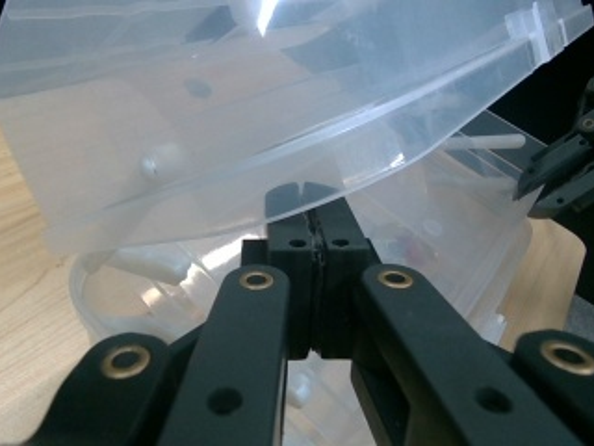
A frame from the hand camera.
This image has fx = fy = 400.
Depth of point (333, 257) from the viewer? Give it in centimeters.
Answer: 8.5 cm, roughly.
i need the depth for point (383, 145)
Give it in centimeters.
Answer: The camera is 10.8 cm from point (383, 145).
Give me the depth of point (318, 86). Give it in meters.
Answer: 0.102 m, roughly.
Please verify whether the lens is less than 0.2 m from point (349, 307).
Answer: yes
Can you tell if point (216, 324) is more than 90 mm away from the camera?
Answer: no
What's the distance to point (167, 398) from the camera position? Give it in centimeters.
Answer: Its depth is about 5.7 cm.
